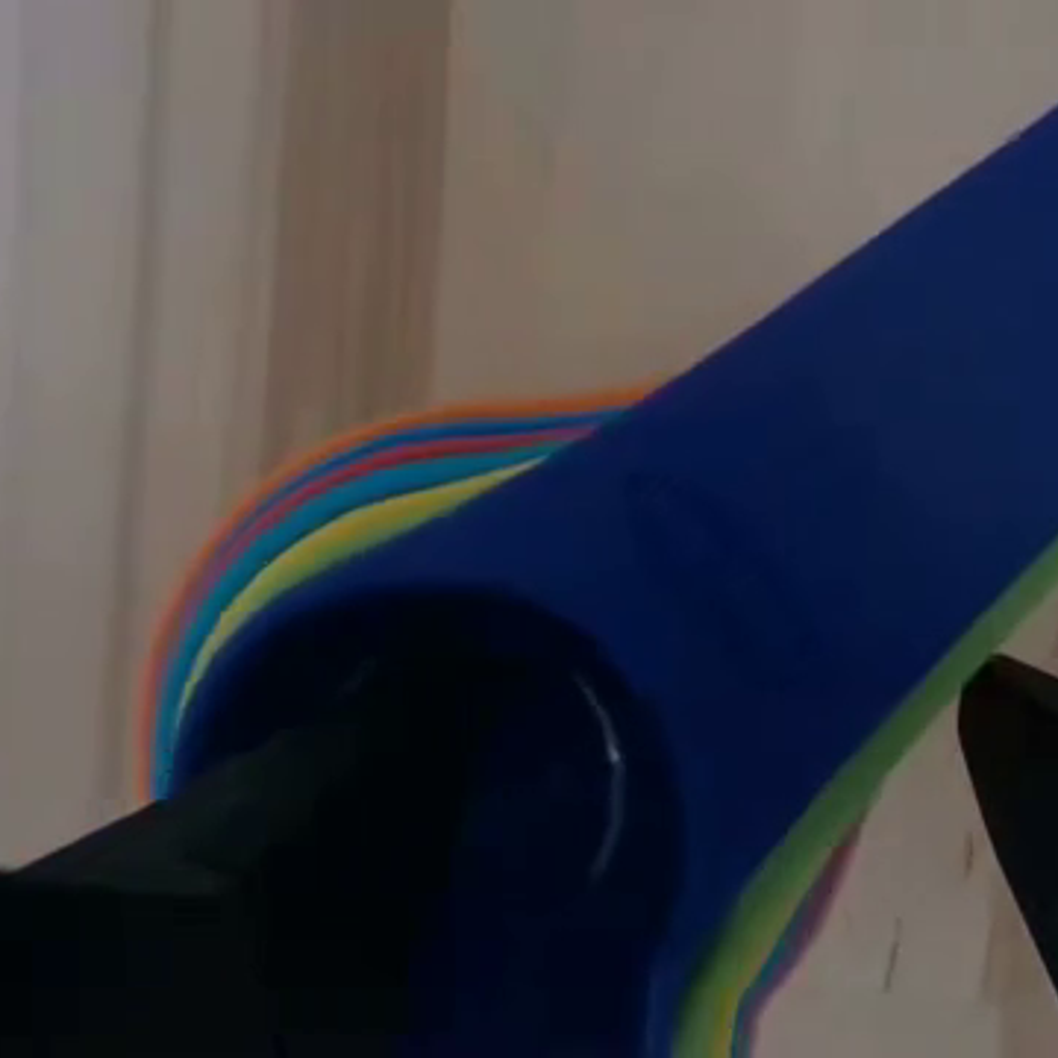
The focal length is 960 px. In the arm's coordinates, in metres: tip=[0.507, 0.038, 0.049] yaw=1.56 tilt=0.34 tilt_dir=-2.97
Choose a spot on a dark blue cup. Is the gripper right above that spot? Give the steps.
Dark blue cup: pixel (880, 530)
Spot straight below the gripper: (737, 703)
Error right in the image ≈ 0.013 m
Error up in the image ≈ 0.019 m
Image right, in the arm's axes = (cos(yaw), sin(yaw)) = (cos(1.56), sin(1.56)) = (0.011, 1.000)
Image up, in the arm's axes = (-sin(yaw), cos(yaw)) = (-1.000, 0.011)
Move = error right · image right + error up · image up = 0.013 · (0.011, 1.000) + 0.019 · (-1.000, 0.011) = (-0.019, 0.013) m
Target = tip + move = (0.507, 0.038) + (-0.019, 0.013) = (0.488, 0.051) m
Length of the move = √((-0.019)² + 0.013²) = 0.023 m
Lined up (within 0.02 m)? 0.023 ≥ 0.02, so no
